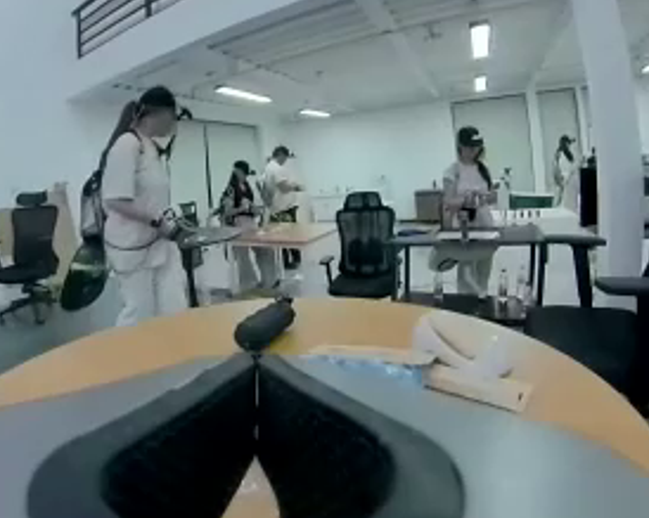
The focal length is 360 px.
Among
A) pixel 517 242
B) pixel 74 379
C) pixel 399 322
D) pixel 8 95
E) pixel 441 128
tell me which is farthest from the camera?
pixel 441 128

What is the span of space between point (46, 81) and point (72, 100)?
416mm

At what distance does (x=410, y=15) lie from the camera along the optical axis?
2.939 metres

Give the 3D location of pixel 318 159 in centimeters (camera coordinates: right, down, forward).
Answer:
(-7.5, -161.2, 570.1)

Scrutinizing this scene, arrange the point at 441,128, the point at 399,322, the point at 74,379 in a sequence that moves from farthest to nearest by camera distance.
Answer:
the point at 441,128
the point at 399,322
the point at 74,379

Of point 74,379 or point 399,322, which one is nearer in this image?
point 74,379

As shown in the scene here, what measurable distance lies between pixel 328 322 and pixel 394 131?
5041 millimetres

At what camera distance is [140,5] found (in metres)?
2.871

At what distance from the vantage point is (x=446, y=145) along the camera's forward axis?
204.77 inches

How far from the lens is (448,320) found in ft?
1.881

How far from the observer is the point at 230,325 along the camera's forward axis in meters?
0.793

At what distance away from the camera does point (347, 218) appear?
3078 mm

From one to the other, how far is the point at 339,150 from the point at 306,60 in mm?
1899

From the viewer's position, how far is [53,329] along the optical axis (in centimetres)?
239.7

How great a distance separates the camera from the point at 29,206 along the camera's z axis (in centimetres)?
265.4

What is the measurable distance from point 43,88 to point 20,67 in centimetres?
39.3

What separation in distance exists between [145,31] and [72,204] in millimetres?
2357

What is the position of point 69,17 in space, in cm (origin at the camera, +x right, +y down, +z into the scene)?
(-325.0, -303.9, 318.0)

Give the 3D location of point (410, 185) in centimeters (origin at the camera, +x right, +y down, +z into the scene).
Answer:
(136.3, -110.5, 550.3)

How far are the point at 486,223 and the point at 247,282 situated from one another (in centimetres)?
250.6

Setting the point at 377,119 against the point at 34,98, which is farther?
the point at 377,119

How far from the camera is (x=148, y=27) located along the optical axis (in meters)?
2.711

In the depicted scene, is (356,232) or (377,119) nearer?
(356,232)
